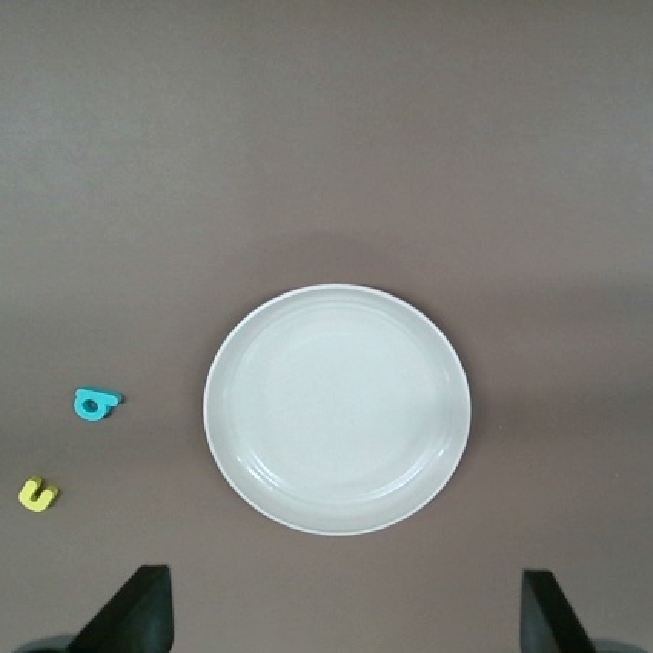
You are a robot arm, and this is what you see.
Does the extended centerline of the gripper come within 1 cm of the beige plate seen at x=338, y=409?
no
Give me the range from the camera to the beige plate seen at x=338, y=409. Tell me briefly.
46.6 cm or so.
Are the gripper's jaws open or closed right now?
Open
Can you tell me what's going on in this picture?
A round off-white plate sits on a plain brownish surface, with a small blue letter-shaped piece and a small yellow one to its left, and two dark gripper fingers showing at the bottom edge.
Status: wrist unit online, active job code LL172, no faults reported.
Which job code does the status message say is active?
LL172
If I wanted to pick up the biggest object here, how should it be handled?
Gently, gripping it by the rim
